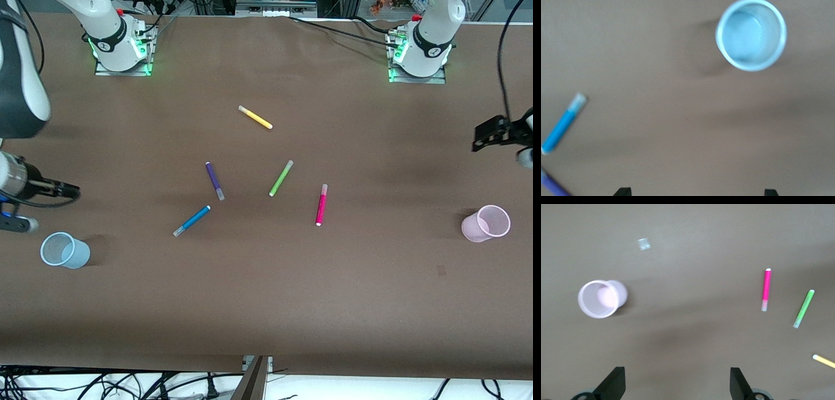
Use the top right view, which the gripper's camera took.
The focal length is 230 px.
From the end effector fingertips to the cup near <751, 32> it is 11.9 in.
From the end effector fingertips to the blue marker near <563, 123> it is 13.8 in.
